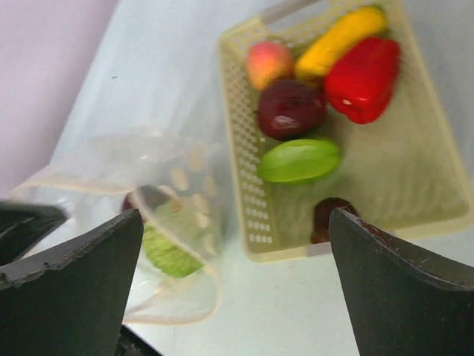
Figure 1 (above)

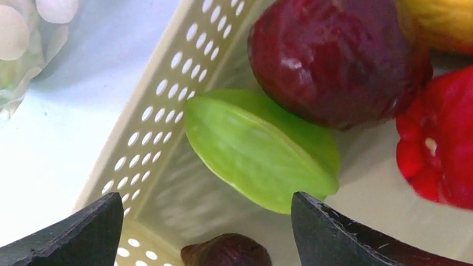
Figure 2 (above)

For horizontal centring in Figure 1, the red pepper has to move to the left.
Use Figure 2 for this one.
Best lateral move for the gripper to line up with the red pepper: right.
